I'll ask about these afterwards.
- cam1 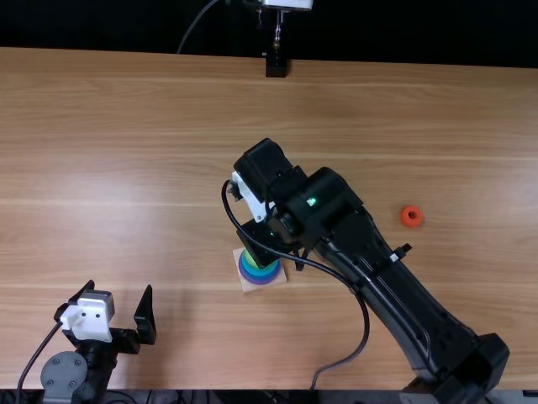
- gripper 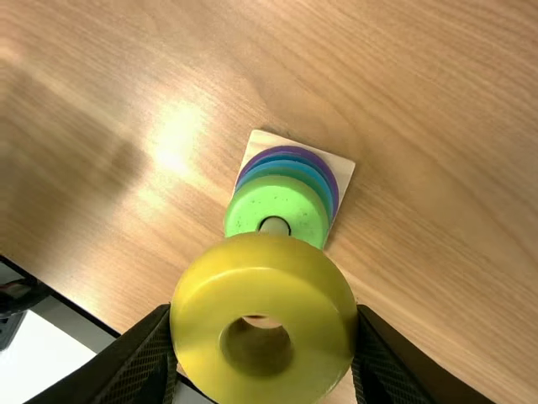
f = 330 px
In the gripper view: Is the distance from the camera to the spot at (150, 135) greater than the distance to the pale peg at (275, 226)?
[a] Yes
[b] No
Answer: [a] Yes
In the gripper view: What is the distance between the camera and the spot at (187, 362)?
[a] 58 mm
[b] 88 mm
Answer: [b] 88 mm
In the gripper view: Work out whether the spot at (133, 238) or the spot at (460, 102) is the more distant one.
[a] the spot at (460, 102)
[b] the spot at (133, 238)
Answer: [b] the spot at (133, 238)
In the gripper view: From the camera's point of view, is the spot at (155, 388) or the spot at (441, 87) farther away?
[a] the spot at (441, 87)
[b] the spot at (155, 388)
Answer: [a] the spot at (441, 87)
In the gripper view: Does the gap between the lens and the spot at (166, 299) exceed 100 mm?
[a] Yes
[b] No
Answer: [a] Yes
